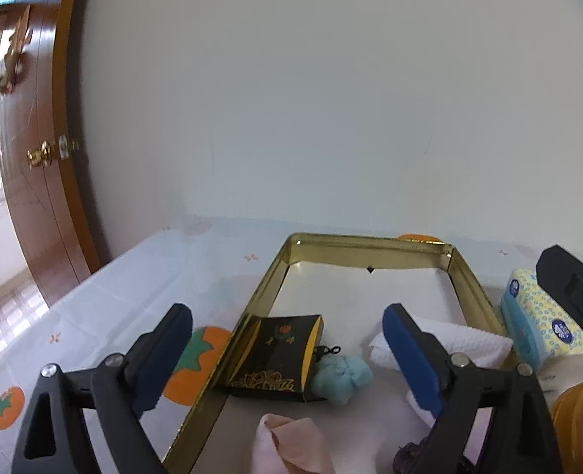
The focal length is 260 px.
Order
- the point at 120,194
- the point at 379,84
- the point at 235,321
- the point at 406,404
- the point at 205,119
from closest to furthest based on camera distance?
the point at 406,404 < the point at 235,321 < the point at 379,84 < the point at 205,119 < the point at 120,194

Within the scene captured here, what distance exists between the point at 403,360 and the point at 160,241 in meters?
0.409

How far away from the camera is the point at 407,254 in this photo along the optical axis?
0.273 metres

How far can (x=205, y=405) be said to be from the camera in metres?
0.117

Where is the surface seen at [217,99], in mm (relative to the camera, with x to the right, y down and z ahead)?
(-126, -235, 390)

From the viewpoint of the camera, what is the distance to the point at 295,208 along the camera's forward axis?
1.450ft

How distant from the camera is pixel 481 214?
0.342 m

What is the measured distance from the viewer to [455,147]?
31.4 cm

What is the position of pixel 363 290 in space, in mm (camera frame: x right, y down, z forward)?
(73, 55, 254)

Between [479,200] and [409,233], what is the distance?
134 millimetres

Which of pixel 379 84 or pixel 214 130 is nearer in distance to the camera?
pixel 379 84

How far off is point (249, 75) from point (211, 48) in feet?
0.317

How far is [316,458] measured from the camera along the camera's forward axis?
0.091 m

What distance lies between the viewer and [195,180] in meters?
0.475

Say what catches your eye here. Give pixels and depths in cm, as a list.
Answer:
- gold metal tray (368, 241): 28.3 cm
- black gold-patterned box (279, 360): 15.6 cm

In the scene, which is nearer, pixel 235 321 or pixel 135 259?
pixel 235 321

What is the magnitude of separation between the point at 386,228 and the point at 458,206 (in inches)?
5.09

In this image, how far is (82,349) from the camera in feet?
0.585
